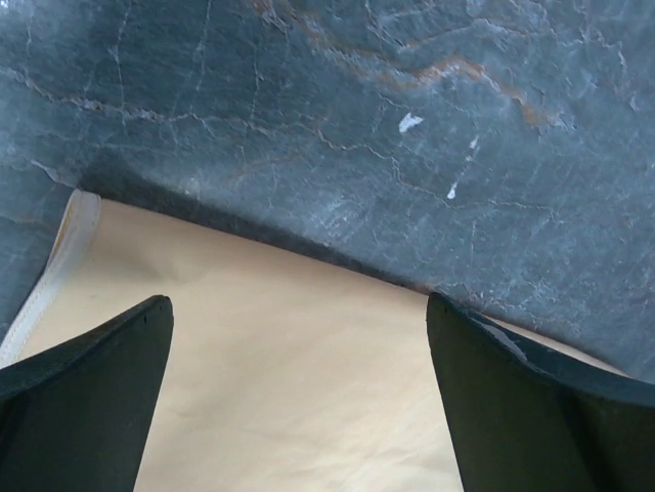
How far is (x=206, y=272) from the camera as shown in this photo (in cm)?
17.9

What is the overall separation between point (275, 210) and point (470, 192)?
99 millimetres

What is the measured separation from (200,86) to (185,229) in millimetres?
52

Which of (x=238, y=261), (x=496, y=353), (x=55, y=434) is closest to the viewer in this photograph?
(x=55, y=434)

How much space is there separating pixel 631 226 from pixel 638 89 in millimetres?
106

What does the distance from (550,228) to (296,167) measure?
16.8 centimetres

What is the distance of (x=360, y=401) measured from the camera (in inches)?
10.99

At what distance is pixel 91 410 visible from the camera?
0.088 meters

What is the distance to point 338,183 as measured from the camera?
18.3cm

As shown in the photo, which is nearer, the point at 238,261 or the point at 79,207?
the point at 79,207

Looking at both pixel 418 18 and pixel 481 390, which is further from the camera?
pixel 418 18

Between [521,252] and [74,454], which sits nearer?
[74,454]

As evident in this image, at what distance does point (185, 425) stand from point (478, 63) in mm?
218

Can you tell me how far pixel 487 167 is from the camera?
21.3cm

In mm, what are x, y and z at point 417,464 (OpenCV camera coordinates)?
(73, 181, 368)

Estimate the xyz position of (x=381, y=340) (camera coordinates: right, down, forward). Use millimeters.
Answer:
(30, 54, 253)

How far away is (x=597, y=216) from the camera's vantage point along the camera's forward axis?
0.902 ft

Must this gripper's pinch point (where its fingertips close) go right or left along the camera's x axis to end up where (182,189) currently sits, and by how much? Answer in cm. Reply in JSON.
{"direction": "left", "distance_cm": 4.1}

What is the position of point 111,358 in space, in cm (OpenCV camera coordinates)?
(-4.9, 2.6, 9.8)

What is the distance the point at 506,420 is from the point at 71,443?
86 millimetres

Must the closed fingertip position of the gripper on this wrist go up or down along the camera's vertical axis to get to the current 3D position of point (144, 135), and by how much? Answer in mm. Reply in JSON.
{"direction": "up", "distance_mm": 55}

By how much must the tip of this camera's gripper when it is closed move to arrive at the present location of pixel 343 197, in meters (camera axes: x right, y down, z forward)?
(0.017, -0.040, 0.038)

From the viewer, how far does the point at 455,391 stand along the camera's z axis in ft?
0.401

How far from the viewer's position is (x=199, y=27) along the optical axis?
0.130 meters

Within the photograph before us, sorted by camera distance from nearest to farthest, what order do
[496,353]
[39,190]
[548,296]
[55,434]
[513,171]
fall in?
[55,434] < [496,353] < [39,190] < [513,171] < [548,296]

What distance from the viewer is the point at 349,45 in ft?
0.501

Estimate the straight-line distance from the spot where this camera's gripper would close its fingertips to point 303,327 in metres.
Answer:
0.075
